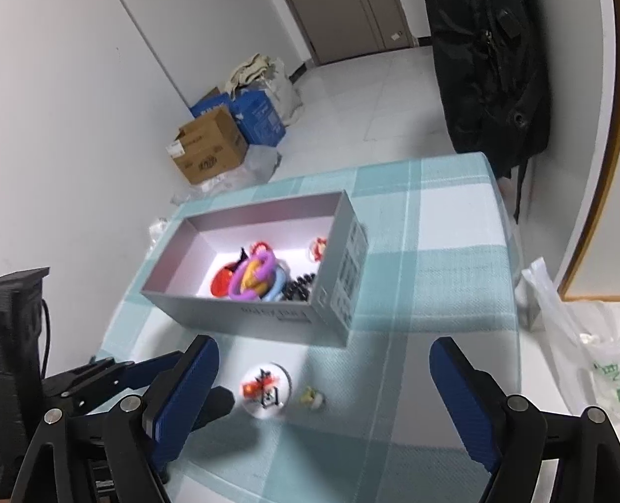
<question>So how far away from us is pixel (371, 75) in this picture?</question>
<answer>Its depth is about 169.6 centimetres.</answer>
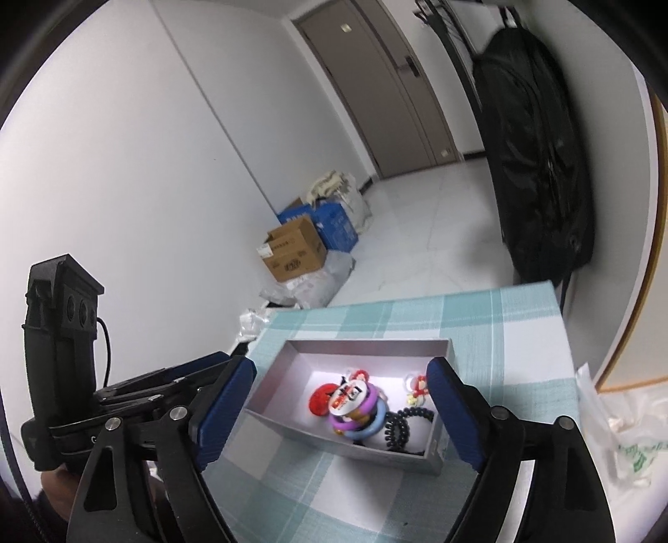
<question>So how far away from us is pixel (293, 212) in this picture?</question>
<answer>Its depth is about 134.2 centimetres.</answer>
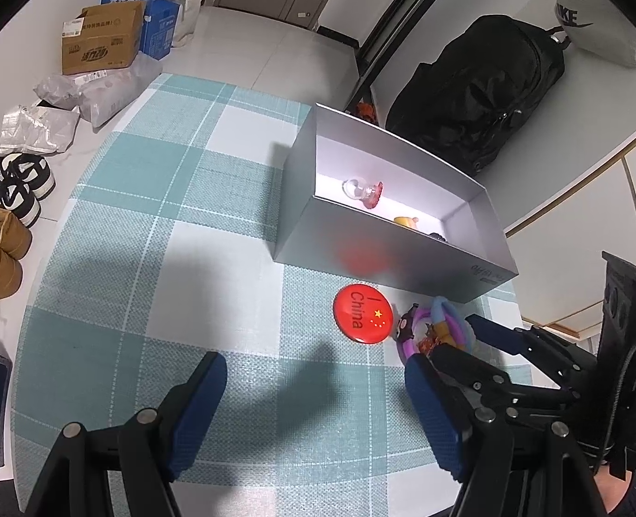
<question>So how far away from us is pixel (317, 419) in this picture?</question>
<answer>Its depth is about 13.9 centimetres.</answer>
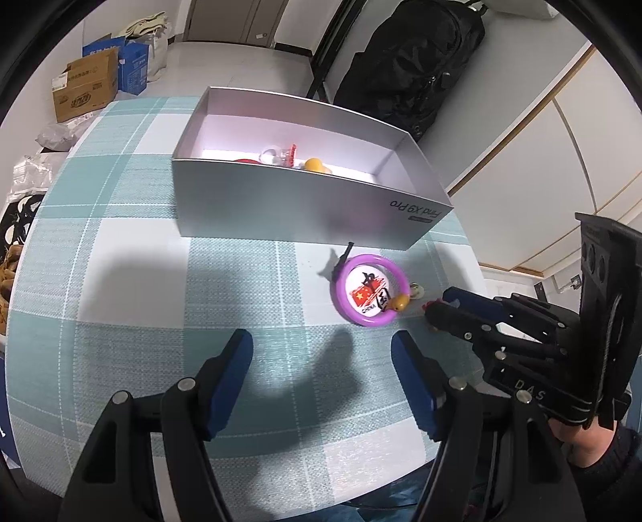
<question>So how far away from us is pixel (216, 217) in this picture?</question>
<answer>Its depth is about 13.2 centimetres.</answer>
